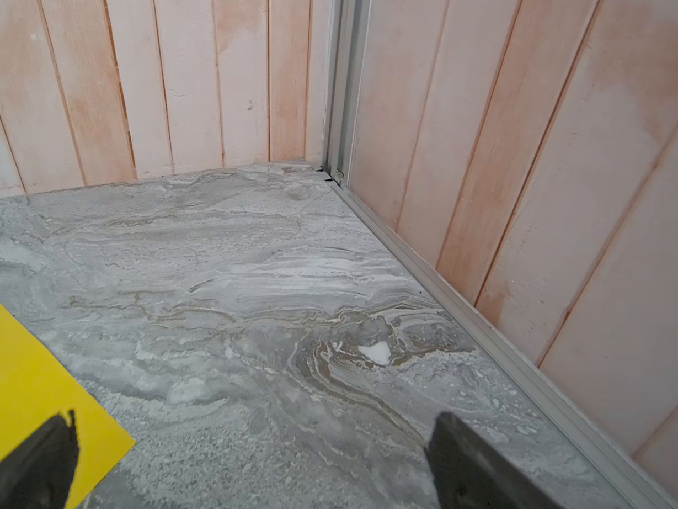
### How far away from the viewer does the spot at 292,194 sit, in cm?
approx. 45.7 centimetres

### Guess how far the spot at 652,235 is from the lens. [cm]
approx. 26.1 centimetres

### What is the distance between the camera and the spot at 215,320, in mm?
approx. 282 millimetres

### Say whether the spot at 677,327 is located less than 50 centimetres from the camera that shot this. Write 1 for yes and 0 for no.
1

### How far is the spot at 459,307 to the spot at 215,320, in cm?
approx. 20.0 centimetres

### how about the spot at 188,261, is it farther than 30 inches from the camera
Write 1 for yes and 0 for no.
0

